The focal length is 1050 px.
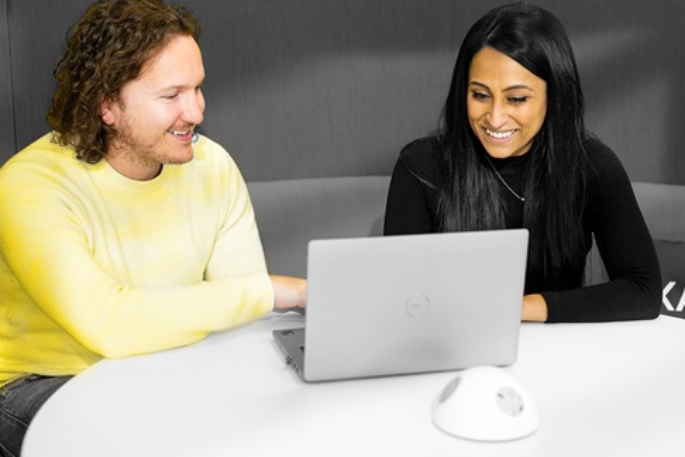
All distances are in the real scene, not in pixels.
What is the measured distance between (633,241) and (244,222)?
79cm

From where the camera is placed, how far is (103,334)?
1728mm

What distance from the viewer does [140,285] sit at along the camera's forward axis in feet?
6.68

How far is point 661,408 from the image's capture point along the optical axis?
1554mm

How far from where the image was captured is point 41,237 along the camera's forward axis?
5.90 feet

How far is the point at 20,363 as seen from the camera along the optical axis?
2.01m

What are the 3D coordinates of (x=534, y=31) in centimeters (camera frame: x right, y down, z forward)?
(40, -41, 217)

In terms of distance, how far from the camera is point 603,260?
85.1 inches

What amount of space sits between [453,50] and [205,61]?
636 millimetres

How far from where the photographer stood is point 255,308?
71.3 inches

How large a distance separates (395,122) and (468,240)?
4.06 feet

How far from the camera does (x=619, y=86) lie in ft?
8.91

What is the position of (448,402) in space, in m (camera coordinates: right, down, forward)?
(0.15, 0.24, 1.46)

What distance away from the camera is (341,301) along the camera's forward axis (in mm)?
1524

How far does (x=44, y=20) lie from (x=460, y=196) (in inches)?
40.7

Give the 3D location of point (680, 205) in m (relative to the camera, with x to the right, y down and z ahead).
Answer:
(0.88, -0.06, 2.73)

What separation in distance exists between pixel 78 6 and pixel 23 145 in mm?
348

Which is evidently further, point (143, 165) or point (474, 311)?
point (143, 165)

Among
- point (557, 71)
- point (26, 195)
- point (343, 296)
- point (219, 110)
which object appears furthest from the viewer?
point (219, 110)

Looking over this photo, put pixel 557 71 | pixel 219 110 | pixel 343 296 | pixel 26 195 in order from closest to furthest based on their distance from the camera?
pixel 343 296, pixel 26 195, pixel 557 71, pixel 219 110

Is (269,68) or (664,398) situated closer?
(664,398)

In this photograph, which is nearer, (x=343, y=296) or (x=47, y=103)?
(x=343, y=296)

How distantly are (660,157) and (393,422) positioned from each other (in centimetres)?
153
